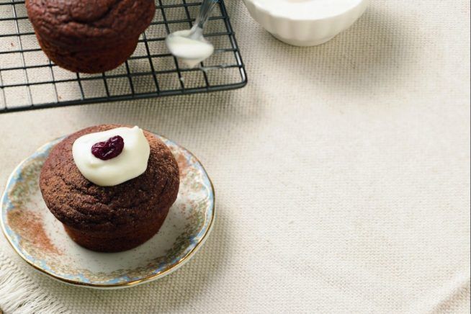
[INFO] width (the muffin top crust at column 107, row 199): 7.3 centimeters.
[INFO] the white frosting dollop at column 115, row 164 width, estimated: 4.0 centimeters.
